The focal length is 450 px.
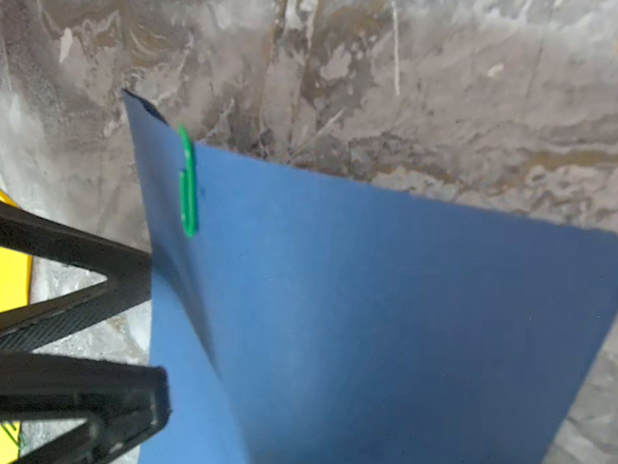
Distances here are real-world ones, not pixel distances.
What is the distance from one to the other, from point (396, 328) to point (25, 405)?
2.91 inches

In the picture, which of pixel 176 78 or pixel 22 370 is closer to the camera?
pixel 22 370

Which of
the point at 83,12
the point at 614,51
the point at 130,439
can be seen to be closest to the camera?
the point at 614,51

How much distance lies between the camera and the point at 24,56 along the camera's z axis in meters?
0.204

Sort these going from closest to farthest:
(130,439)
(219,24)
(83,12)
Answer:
(130,439) → (219,24) → (83,12)

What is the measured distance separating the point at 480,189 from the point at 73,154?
16.1 centimetres

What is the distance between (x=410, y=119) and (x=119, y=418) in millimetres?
86

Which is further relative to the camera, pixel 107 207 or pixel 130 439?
pixel 107 207

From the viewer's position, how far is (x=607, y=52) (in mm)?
75

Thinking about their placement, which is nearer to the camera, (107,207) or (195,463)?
(195,463)

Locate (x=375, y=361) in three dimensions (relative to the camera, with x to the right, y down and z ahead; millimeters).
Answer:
(16, 28, 101)

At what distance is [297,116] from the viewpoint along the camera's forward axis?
0.118 m

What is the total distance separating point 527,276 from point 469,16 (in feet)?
0.161

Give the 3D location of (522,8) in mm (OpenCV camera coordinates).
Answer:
(40, -38, 83)

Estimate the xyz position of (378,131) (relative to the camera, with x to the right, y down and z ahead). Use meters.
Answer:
(0.017, -0.021, 0.104)

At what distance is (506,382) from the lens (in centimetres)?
8.6

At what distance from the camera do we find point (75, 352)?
0.203 m

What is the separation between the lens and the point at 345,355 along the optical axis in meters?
0.105

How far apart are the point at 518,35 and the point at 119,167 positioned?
13.7cm

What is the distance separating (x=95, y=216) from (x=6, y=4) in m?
0.097

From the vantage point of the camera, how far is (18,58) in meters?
0.207

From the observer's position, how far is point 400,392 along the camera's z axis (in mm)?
98

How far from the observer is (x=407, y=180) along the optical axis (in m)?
0.100
